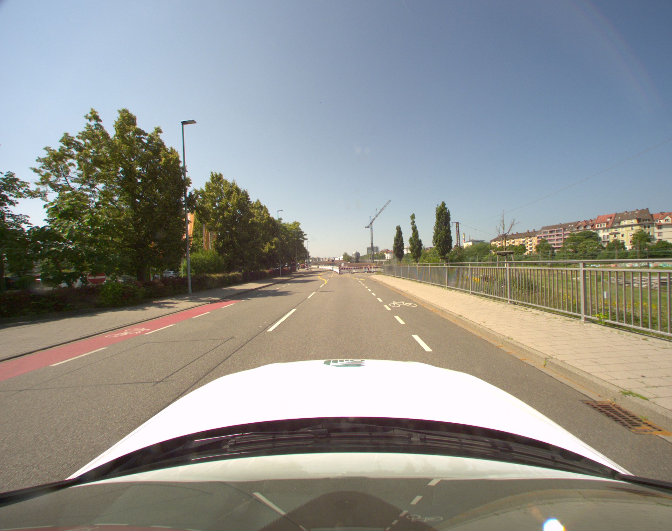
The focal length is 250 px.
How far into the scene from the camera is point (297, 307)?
943cm

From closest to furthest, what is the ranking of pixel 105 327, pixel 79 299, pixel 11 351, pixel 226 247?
pixel 11 351 < pixel 105 327 < pixel 79 299 < pixel 226 247

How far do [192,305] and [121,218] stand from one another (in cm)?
774

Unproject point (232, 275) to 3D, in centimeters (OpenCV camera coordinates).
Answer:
(-925, 98, 2145)

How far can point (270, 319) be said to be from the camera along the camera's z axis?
7.36 m

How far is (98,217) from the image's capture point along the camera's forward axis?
1137 centimetres

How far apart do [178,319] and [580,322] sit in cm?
1082

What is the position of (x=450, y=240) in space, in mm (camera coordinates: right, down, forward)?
(7714, -1595, 17669)

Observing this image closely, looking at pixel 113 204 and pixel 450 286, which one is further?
pixel 113 204

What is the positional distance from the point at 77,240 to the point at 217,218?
562 inches

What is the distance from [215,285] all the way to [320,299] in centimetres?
1075

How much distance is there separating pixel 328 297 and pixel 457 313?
656 centimetres

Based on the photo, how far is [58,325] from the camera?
7.58 metres

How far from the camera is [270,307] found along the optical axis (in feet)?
31.6

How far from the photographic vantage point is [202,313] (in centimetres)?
914

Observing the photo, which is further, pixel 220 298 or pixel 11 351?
pixel 220 298

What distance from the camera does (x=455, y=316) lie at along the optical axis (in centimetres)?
679

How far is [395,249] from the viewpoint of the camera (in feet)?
105

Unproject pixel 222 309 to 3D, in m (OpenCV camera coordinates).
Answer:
(-4.67, 1.76, 9.96)

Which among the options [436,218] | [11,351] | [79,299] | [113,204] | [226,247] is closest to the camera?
[11,351]

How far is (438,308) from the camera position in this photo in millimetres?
8027

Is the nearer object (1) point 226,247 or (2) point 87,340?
(2) point 87,340

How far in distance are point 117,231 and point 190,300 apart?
5362 mm
